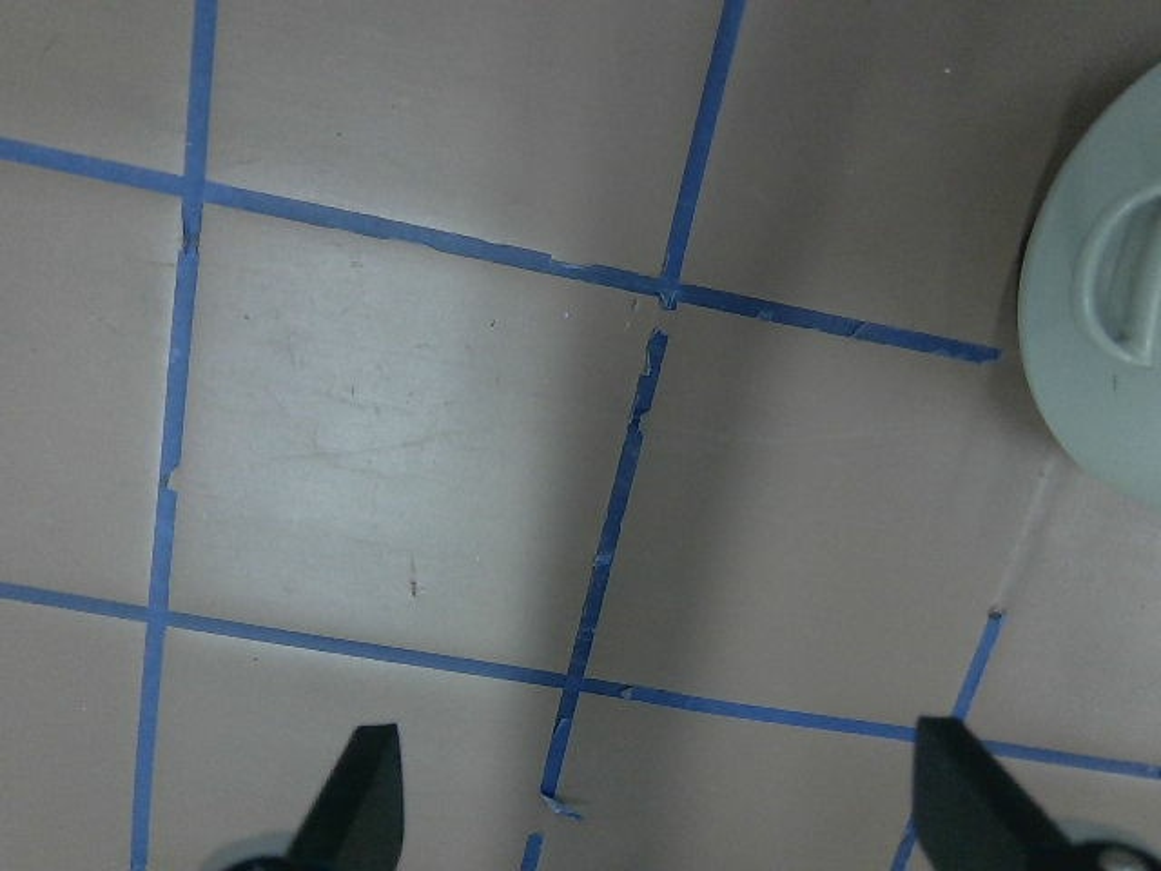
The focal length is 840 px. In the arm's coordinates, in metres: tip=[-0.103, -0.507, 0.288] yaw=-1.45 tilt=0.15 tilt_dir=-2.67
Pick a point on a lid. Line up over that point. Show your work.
Lid: pixel (1091, 280)
Where the gripper would land: (581, 406)
Error right in the picture ≈ 0.208 m
Error up in the picture ≈ 0.067 m
Picture right, in the arm's axes = (cos(yaw), sin(yaw)) = (cos(-1.45), sin(-1.45)) = (0.121, -0.993)
Picture up, in the arm's axes = (-sin(yaw), cos(yaw)) = (0.993, 0.121)
Move = error right × picture right + error up × picture up = 0.208 × (0.121, -0.993) + 0.067 × (0.993, 0.121) = (0.092, -0.198) m
Goal = tip + move = (-0.103, -0.507) + (0.092, -0.198) = (-0.011, -0.705) m
Length of the move = √(0.092² + (-0.198)²) = 0.218 m
Lined up before moving (within 0.02 m)? 0.218 ≥ 0.02, so no
